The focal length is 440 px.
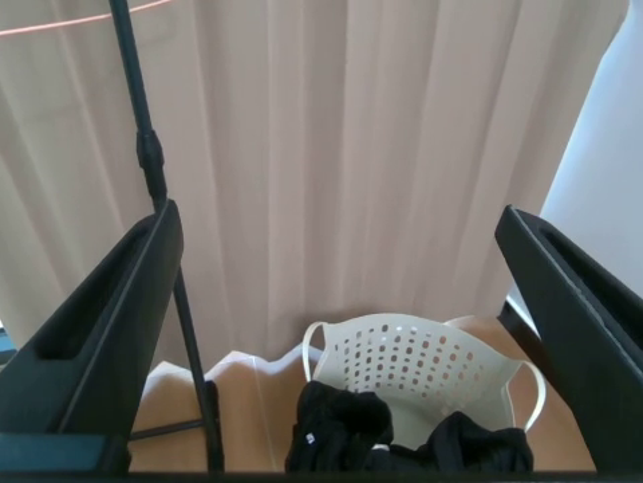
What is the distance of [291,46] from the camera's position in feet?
2.763

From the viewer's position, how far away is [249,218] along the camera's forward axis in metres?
1.025

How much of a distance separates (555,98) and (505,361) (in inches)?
25.43

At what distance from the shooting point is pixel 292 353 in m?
1.363

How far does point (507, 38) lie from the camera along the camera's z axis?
956mm

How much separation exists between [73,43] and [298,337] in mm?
943

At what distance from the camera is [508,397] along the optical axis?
902 mm

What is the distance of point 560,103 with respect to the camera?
42.30 inches

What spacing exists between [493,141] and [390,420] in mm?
727

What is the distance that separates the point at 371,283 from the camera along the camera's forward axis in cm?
127.1

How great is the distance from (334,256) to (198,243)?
34.2 centimetres

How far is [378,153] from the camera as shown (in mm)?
1009

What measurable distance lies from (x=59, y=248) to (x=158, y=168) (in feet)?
1.588

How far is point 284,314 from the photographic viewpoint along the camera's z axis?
1.224 meters

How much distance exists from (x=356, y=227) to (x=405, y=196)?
0.472 ft

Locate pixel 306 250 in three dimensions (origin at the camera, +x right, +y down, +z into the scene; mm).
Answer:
(-38, 25, 1142)

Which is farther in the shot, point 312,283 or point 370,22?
point 312,283

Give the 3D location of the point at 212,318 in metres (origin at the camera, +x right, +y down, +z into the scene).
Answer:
(-0.299, 0.214, 1.188)

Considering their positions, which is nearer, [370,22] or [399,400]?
[370,22]

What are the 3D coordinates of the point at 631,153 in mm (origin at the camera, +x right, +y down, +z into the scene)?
(708, -200, 995)
